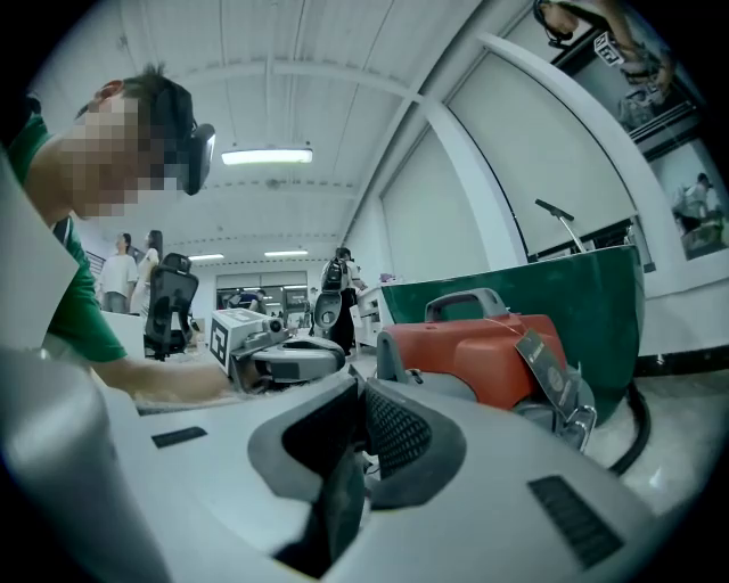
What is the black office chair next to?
Two people standing in white tops

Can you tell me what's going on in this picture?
A fisheye view from a gripper shows a person in a green shirt and a headset reaching forward in a bright indoor room, with an orange and grey device nearby and other people in the background.

Which is nearer to the camera, would you say: pixel (388, 152) or pixel (496, 202)?
Pixel (496, 202), it seems.

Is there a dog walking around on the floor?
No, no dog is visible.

Which of pixel (313, 220) and pixel (340, 187) is at the front, depth-wise?
Pixel (340, 187) is nearer.

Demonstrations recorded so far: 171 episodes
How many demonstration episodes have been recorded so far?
So far, 171 episodes have been recorded.

Say the depth of the point at (480, 349).
It's roughly 0.13 m from the lens.

The point at (480, 349) and pixel (313, 220): distance?
Roughly 4.30 m.

